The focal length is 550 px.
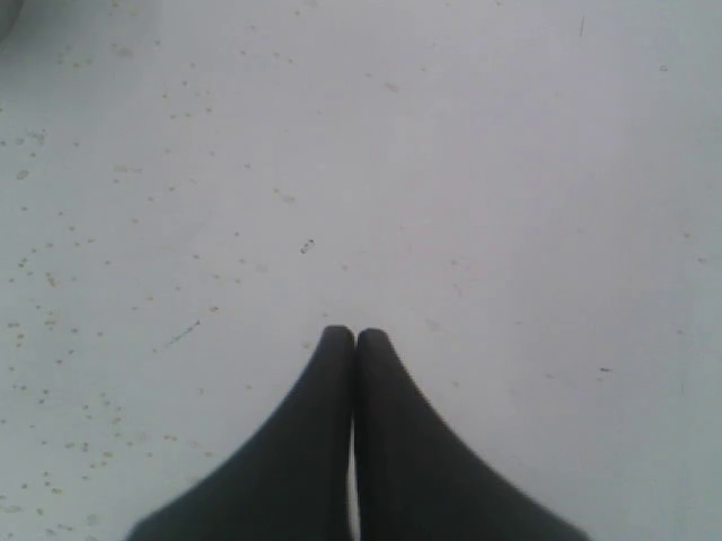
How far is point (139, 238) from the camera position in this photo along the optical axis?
24.3 centimetres

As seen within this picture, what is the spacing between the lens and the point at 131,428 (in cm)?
23.6

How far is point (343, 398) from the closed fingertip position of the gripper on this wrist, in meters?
0.025

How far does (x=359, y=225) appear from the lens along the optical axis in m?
0.249

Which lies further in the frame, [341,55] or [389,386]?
[341,55]

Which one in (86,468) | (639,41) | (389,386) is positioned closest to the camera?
(389,386)

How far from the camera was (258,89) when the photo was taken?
9.93 inches

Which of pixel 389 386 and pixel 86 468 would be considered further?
pixel 86 468

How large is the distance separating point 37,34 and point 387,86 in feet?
0.513

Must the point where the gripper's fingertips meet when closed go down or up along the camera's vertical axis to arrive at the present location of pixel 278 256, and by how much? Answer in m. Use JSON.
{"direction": "up", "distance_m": 0.028}

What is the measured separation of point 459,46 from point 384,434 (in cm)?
21.9

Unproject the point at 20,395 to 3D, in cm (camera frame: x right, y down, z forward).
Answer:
(-14.1, 6.2, 23.4)

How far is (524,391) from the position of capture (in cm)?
24.7

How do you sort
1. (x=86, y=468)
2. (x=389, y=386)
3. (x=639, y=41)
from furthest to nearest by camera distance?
(x=639, y=41)
(x=86, y=468)
(x=389, y=386)

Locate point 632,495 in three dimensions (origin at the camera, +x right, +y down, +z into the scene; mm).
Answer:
(119, 109, 246)

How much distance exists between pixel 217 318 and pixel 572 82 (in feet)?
0.638

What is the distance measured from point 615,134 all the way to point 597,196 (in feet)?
0.101

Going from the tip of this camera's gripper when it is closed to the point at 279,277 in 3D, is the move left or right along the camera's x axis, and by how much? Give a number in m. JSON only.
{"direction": "left", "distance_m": 0.035}

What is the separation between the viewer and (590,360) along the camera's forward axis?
0.820 ft

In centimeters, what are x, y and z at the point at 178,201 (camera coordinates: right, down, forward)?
(-8.0, -2.0, 24.5)

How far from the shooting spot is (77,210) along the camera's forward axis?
0.794ft

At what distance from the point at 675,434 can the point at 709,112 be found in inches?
5.88

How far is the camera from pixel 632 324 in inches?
9.94

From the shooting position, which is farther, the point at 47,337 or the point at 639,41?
the point at 639,41

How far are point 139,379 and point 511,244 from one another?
173mm

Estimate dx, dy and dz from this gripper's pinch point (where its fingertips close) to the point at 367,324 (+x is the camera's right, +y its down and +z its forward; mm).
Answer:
(4, 2, 125)

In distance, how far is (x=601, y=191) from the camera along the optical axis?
25.7cm
